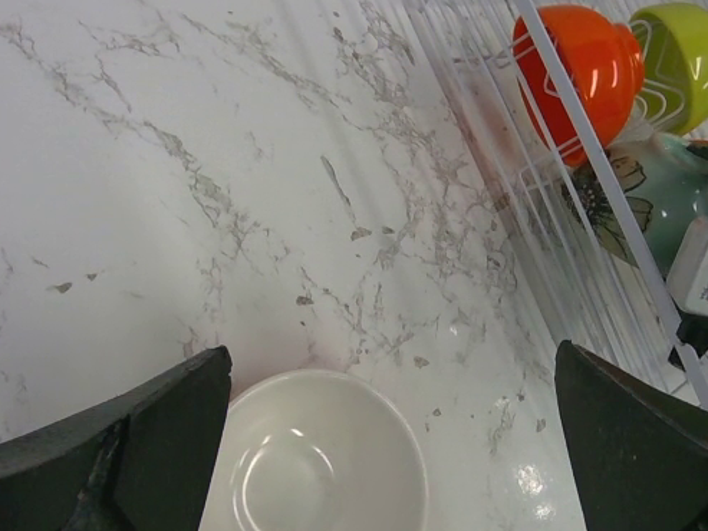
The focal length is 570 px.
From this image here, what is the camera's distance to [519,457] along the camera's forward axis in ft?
1.207

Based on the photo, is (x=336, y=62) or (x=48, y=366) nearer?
(x=48, y=366)

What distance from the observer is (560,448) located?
38.4 centimetres

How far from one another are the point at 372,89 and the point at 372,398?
23.4 cm

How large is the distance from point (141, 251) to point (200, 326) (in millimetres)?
51

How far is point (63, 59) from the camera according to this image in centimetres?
32.7

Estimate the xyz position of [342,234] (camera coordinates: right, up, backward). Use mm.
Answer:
(-7, 20, -365)

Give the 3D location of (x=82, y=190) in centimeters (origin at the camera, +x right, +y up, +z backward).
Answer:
(-14.3, 3.9, -30.9)

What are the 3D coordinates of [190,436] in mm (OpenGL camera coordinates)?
(-35, -37, -121)

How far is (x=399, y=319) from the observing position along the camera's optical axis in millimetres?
363

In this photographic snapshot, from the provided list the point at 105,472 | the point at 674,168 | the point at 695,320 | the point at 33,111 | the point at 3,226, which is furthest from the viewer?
the point at 674,168

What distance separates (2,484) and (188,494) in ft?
0.193

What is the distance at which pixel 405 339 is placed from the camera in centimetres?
36.0

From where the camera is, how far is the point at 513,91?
1.567 ft

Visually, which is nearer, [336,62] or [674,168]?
[674,168]

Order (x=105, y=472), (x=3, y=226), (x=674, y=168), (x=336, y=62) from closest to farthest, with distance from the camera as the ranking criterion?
(x=105, y=472) < (x=3, y=226) < (x=674, y=168) < (x=336, y=62)

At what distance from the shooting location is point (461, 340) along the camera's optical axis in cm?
37.8

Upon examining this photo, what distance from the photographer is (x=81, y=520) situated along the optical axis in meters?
0.081

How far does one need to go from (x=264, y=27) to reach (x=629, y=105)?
0.251 metres

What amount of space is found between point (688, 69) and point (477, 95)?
0.160 m

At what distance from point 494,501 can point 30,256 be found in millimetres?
301

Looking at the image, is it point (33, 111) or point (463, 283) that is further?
point (463, 283)

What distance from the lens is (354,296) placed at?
1.163 feet
